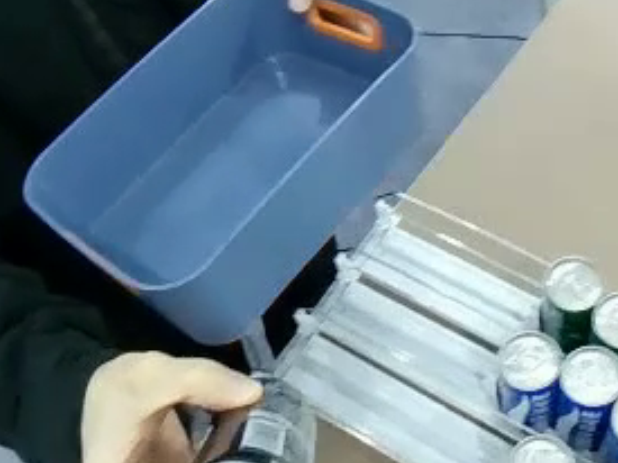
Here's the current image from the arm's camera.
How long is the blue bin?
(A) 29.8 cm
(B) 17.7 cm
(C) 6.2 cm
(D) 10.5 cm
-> A
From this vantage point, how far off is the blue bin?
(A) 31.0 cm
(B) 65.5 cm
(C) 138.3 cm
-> B
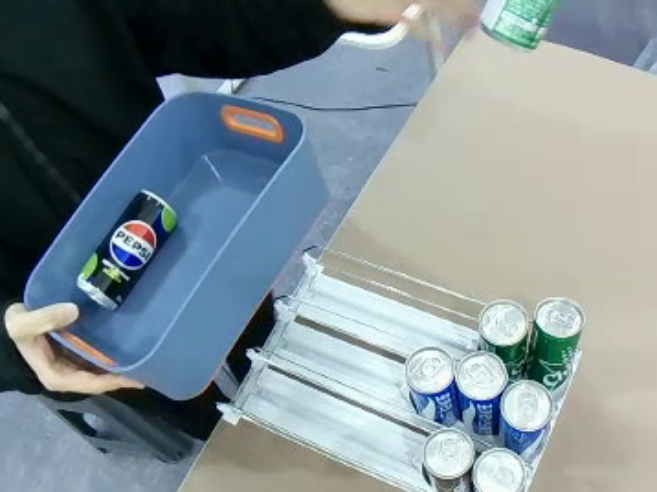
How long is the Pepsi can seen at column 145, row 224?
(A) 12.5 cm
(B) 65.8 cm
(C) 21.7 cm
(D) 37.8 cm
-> A
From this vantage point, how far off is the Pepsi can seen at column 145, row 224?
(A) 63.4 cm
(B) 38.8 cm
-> A
